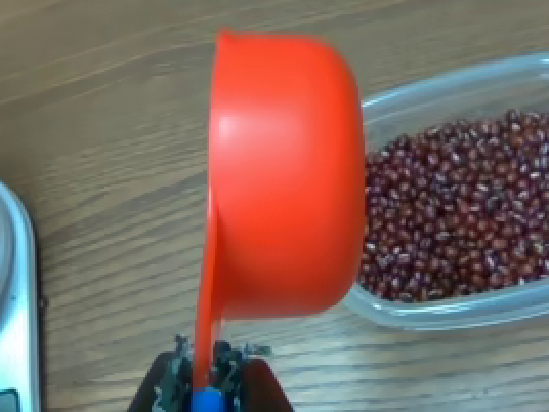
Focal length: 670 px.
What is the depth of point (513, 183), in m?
0.329
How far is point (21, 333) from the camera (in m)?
0.387
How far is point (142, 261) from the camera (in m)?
0.413
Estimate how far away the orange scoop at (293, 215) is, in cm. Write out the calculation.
Real size ~ 2.3 cm
Edges: (207, 209), (362, 220)
Size in the image = sqrt((362 - 207)**2 + (220 - 209)**2) = 155 px
Distance from the camera = focal length * real size / size in the image = 670 * 2.3 / 155 = 9.9 cm
